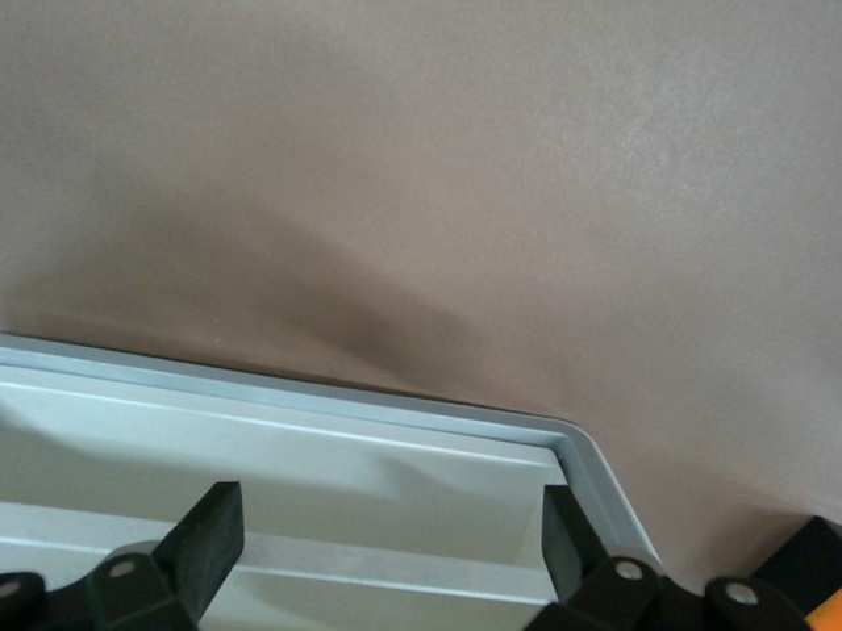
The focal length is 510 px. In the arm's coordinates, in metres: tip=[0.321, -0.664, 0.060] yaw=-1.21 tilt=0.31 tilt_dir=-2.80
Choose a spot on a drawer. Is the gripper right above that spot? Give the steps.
Drawer: at (329, 439)
Going straight down, the gripper lands at: (393, 513)
Error right in the image ≈ -0.027 m
Error up in the image ≈ -0.001 m
Image right, in the arm's axes = (cos(yaw), sin(yaw)) = (cos(-1.21), sin(-1.21)) = (0.353, -0.936)
Image up, in the arm's axes = (-sin(yaw), cos(yaw)) = (0.936, 0.353)
Move = error right · image right + error up · image up = -0.027 · (0.353, -0.936) + (-0.001) · (0.936, 0.353) = (-0.010, 0.025) m
Target = tip + move = (0.321, -0.664) + (-0.010, 0.025) = (0.311, -0.639) m
Length of the move = √((-0.010)² + 0.025²) = 0.027 m
Lined up (within 0.02 m)? 0.027 ≥ 0.02, so no
